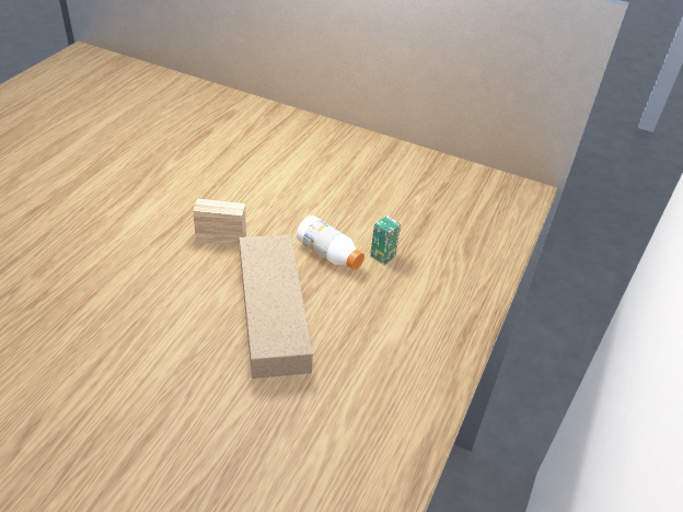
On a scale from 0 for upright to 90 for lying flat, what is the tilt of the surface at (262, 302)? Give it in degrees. 90 degrees
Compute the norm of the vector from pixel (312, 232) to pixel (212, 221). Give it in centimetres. 16.2 centimeters
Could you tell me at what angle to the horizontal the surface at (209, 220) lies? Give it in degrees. 90 degrees
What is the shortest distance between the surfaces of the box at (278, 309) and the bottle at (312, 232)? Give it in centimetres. 1.9 centimeters
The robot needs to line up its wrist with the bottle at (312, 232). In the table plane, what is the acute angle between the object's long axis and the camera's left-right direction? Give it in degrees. 41 degrees
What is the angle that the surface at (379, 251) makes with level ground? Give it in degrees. 90 degrees
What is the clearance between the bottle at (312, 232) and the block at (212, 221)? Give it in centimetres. 8.7 centimeters
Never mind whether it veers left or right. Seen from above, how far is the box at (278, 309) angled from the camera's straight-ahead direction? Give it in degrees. 13 degrees
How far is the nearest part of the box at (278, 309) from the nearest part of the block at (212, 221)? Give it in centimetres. 2.4 centimeters
